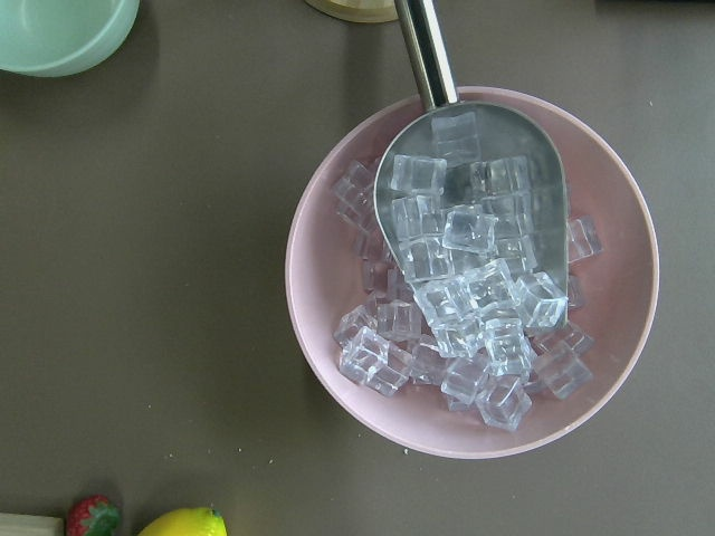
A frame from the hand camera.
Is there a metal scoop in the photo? Yes, there is a metal scoop in the photo.
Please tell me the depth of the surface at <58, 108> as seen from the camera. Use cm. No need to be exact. 38
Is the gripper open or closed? It can't be told, because no gripper fingers are clearly visible in the photo.
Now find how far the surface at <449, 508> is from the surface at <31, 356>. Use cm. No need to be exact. 33
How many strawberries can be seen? One strawberry can be seen.
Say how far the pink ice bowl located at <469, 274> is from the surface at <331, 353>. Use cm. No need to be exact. 9
